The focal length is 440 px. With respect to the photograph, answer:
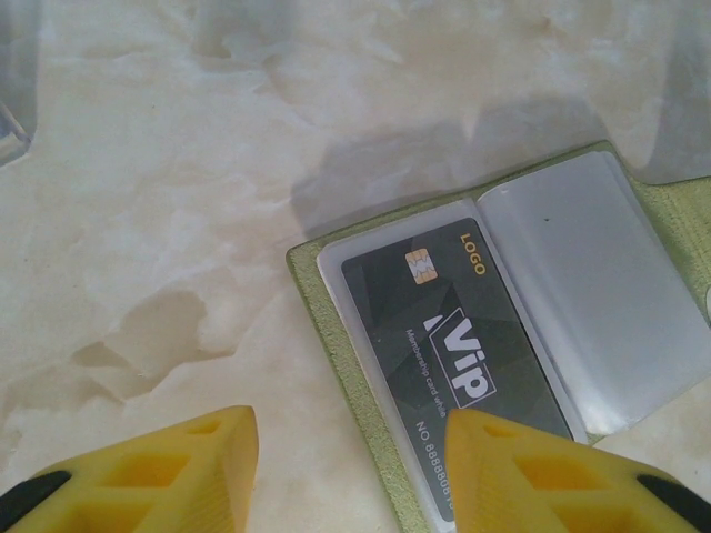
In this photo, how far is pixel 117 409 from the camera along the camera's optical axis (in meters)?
0.128

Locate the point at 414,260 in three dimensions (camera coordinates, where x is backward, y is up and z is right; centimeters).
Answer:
(-14.9, 0.3, 2.3)

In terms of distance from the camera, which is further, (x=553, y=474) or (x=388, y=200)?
(x=388, y=200)

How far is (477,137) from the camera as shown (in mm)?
182

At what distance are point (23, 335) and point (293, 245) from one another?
8.5 centimetres

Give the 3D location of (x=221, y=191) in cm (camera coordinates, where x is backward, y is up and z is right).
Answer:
(-15.1, 2.7, -4.4)

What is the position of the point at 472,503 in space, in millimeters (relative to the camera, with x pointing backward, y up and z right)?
(-76, -41, 22)

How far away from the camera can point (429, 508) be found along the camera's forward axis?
0.437ft

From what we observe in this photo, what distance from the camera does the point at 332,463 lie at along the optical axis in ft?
0.453

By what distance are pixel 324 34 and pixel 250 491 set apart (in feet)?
0.546

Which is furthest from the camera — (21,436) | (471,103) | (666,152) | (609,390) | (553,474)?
(666,152)

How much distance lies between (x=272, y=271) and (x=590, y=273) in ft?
0.392

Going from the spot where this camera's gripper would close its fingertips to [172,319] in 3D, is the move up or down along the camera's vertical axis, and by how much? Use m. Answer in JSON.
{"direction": "up", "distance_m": 0.019}

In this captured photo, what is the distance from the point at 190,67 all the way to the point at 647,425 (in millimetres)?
221

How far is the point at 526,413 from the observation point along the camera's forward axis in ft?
0.476

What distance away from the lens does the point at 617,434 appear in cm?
16.3

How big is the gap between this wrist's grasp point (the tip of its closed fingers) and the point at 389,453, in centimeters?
4.9

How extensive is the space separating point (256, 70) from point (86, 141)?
0.215ft

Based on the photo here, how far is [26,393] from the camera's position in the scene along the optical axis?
0.124 m

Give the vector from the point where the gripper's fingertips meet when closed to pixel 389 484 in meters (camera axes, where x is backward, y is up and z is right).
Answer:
(-0.042, -0.033, 0.012)

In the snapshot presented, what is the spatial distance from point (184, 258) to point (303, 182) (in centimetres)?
4.9

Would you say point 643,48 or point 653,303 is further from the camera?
point 643,48

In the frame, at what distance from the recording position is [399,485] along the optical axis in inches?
5.34

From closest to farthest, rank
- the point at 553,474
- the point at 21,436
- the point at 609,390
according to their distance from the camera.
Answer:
the point at 553,474
the point at 21,436
the point at 609,390

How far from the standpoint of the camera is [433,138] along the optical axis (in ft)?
0.580

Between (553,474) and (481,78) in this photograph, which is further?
(481,78)

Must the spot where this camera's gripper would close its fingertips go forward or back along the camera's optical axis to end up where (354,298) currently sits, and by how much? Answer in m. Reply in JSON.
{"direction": "forward", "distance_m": 0.047}
